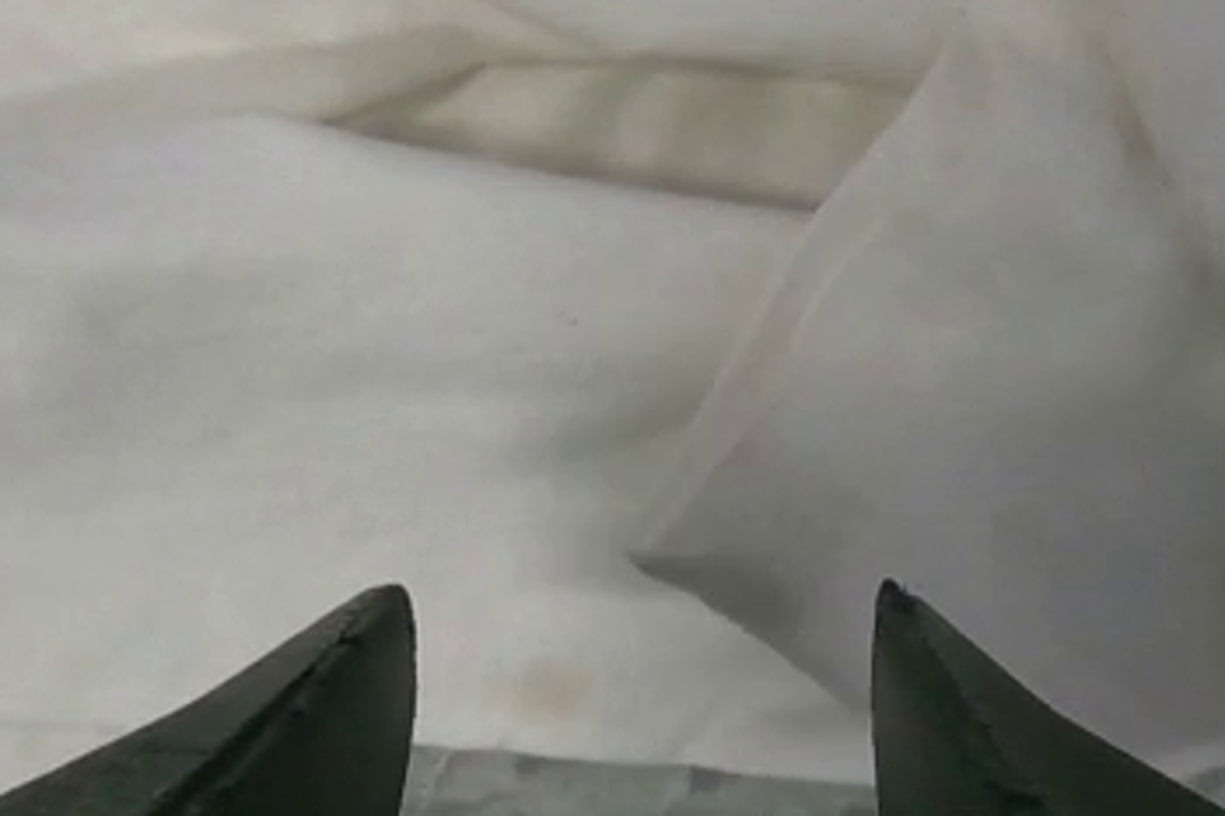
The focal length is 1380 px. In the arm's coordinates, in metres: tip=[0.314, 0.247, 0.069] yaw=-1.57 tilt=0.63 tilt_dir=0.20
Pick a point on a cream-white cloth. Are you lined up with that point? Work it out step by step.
Cream-white cloth: at (211, 131)
Going straight down, the gripper lands at: (685, 535)
Offset right in the picture ≈ -0.064 m
Offset up in the picture ≈ 0.051 m
Picture right, in the arm's axes = (cos(yaw), sin(yaw)) = (cos(-1.57), sin(-1.57)) = (0.001, -1.000)
Picture up, in the arm's axes = (-sin(yaw), cos(yaw)) = (1.000, 0.001)
Move = offset right × picture right + offset up × picture up = -0.064 × (0.001, -1.000) + 0.051 × (1.000, 0.001) = (0.051, 0.064) m
Goal = tip + move = (0.314, 0.247) + (0.051, 0.064) = (0.365, 0.311) m
Length of the move = √(0.051² + 0.064²) = 0.082 m
Lined up (within 0.02 m)? 0.082 ≥ 0.02, so no
